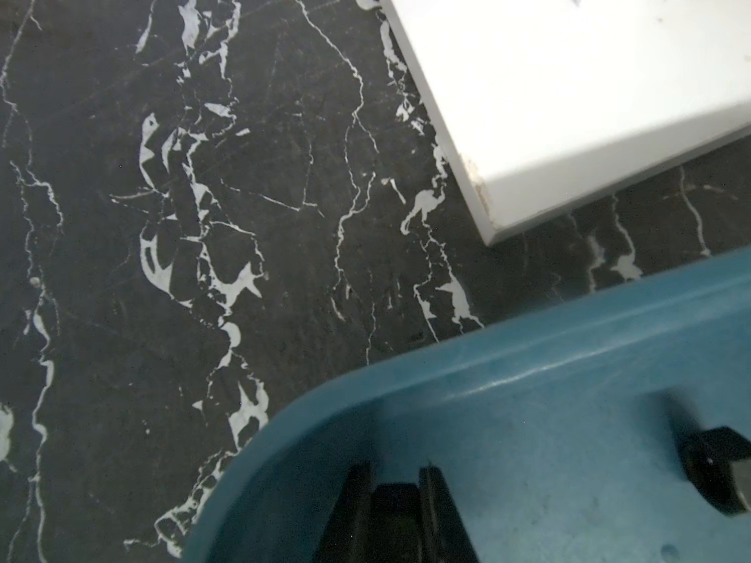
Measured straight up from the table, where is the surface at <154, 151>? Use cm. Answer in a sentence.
Relative to the table, the height of the surface at <154, 151> is 0.0cm.
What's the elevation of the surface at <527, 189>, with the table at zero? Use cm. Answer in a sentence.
Relative to the table, the height of the surface at <527, 189> is 1.5cm.
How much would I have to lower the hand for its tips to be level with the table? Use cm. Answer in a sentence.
To bring its tips level with the table, the hand must descend 2.9cm.
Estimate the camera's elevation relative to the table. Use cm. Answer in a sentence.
The lens's height over the table is 13.1cm.
